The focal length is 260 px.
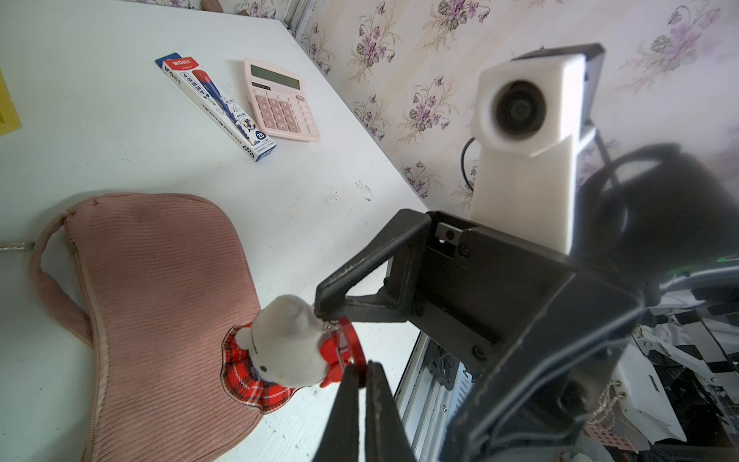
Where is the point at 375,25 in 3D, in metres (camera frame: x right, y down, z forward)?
(0.025, -0.473, 0.647)

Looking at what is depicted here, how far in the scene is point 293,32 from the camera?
72.8 cm

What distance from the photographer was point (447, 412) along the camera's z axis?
42.9 centimetres

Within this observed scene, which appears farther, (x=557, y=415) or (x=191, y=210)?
(x=191, y=210)

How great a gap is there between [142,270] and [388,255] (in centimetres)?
25.7

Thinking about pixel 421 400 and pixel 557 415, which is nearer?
pixel 557 415

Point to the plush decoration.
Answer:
[285,343]

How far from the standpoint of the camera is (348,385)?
8.1 centimetres

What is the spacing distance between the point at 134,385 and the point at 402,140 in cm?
70.0

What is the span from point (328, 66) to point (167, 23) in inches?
15.86

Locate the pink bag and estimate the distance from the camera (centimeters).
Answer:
(160, 287), 25.3 centimeters

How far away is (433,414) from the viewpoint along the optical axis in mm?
413

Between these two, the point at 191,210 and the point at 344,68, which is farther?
the point at 344,68

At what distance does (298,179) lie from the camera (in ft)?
1.496

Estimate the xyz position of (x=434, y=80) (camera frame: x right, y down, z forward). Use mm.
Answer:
(171, -341, 638)

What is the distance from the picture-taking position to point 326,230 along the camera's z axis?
44.7 centimetres

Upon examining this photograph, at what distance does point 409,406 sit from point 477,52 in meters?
0.672

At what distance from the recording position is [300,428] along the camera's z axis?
296 millimetres

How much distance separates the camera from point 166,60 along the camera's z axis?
1.259 ft
